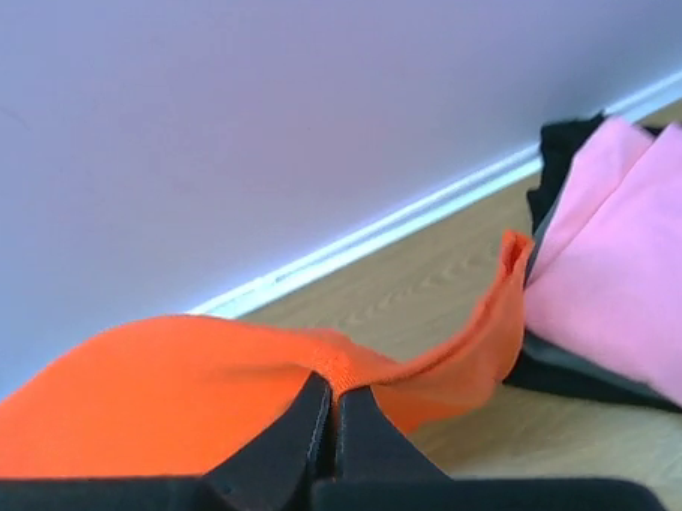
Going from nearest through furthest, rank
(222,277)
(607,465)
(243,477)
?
(243,477) → (607,465) → (222,277)

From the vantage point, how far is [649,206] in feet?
1.458

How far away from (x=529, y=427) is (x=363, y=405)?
0.430 metres

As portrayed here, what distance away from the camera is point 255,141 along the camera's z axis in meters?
0.503

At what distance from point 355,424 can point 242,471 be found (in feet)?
0.083

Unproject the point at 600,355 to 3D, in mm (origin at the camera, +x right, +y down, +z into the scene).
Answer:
(187, 73, 413)

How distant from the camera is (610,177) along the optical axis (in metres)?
0.468

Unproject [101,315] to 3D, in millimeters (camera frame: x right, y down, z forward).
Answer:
(-277, 70, 685)

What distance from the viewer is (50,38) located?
38.3 cm

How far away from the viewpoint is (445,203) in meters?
0.612

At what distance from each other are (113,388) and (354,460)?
0.154 meters

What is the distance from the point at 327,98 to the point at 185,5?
13.3 cm

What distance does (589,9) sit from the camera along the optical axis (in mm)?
461

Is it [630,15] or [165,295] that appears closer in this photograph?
[630,15]

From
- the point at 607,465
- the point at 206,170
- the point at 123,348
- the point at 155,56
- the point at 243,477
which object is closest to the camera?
the point at 243,477

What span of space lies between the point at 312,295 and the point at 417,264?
0.125m

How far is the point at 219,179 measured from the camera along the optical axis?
532mm

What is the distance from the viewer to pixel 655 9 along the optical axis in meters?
0.475

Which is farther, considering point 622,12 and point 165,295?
point 165,295

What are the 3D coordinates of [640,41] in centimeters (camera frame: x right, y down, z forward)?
(25.6, -18.2, 50.2)

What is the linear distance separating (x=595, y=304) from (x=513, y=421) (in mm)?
138

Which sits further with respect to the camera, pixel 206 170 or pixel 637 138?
pixel 206 170

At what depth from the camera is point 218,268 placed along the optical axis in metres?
0.660
